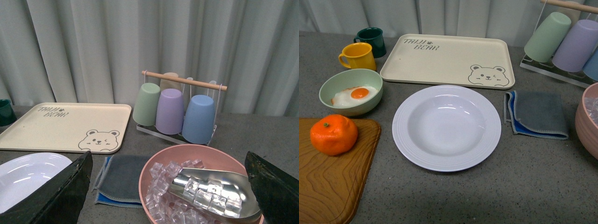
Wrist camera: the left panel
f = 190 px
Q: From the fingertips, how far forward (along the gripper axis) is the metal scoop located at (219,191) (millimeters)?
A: 126 millimeters
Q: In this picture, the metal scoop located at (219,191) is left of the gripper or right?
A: Right
